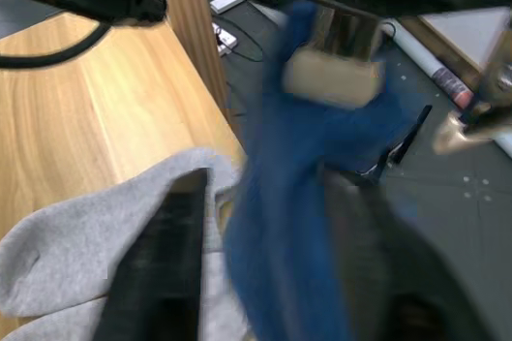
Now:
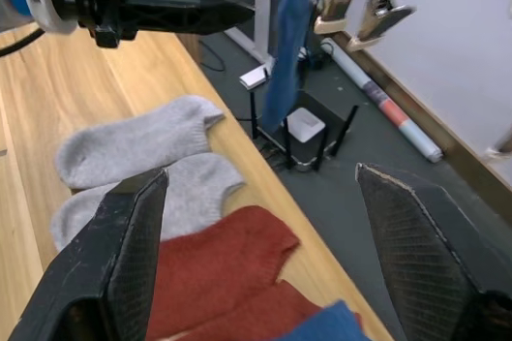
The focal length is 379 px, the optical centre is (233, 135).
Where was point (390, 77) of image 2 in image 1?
[468, 61]
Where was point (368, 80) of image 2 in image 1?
[439, 67]
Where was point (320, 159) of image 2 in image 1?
[381, 166]
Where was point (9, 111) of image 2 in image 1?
out of view
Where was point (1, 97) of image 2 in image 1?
out of view
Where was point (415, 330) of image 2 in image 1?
on the gripper
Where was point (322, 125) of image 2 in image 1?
hidden
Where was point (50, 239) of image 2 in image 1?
out of view
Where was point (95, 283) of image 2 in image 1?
on the gripper
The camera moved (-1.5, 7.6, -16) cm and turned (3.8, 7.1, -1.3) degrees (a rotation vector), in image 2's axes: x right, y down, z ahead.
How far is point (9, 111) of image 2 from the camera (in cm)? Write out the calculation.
Same point in image 1: out of view, so can't triangulate
Estimated depth ≈ 46.1 cm
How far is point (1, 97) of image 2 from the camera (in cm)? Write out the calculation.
Same point in image 1: out of view, so can't triangulate
Estimated depth ≈ 47.7 cm
